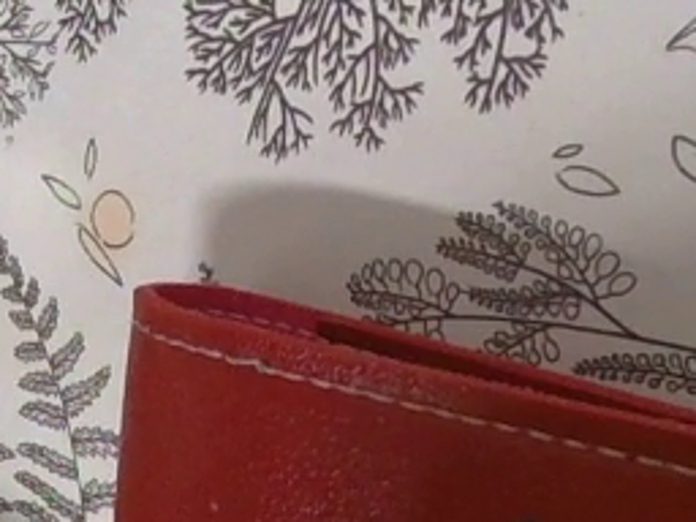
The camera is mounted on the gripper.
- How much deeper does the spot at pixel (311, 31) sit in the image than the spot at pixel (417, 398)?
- ~1.1 inches.
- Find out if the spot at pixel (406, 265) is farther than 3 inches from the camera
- Yep.
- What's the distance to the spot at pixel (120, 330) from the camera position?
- ~5.3 inches.
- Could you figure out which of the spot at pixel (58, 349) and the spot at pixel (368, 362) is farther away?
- The spot at pixel (58, 349).
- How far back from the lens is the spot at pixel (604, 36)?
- ~4.0 inches.
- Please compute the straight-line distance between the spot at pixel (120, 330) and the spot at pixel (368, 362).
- ~2.0 inches.
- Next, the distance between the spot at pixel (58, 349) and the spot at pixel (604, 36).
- ~3.2 inches.
